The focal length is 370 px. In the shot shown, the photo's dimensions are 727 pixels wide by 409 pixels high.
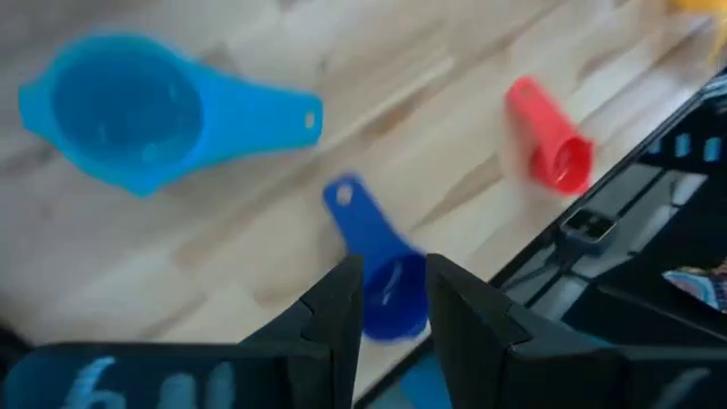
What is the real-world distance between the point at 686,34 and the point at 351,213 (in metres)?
0.50

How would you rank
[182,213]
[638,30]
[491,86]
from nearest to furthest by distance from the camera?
1. [182,213]
2. [491,86]
3. [638,30]

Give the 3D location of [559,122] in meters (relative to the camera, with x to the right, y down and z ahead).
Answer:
(0.181, -0.080, 0.342)

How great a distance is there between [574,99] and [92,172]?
0.42m

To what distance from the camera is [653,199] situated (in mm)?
2632

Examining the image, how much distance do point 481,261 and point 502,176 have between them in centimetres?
9.2

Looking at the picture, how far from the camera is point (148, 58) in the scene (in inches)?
6.62

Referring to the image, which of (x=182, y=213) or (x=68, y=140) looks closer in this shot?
(x=68, y=140)

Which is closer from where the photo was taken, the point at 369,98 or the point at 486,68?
the point at 369,98

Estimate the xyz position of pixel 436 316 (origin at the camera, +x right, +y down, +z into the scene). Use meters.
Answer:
(0.018, 0.028, 0.094)

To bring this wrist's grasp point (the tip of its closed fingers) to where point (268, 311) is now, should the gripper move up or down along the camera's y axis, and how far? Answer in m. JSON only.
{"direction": "down", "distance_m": 0.061}

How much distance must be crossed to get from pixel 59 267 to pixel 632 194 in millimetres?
2986

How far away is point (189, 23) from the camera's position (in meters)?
0.20

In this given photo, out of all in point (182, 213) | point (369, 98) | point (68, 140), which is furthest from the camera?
point (369, 98)

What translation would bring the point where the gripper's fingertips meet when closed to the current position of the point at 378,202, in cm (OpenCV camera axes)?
(0.0, -2.3, 18.9)

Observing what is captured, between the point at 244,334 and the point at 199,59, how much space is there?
0.19 m

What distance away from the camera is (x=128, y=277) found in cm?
22.4

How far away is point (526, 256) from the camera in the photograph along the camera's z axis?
16.66 inches

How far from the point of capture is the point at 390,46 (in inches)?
10.30

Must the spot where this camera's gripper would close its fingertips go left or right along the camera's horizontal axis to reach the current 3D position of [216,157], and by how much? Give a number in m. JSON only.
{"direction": "left", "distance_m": 0.089}

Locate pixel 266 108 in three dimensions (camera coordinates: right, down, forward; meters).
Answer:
(-0.055, -0.055, 0.203)

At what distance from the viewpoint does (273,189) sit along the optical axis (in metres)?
0.25

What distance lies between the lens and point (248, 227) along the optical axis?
0.25 metres

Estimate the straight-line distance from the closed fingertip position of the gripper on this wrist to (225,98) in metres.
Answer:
0.14

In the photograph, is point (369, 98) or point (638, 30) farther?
point (638, 30)

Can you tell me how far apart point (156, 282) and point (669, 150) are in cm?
88.2

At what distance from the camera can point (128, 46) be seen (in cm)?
16.3
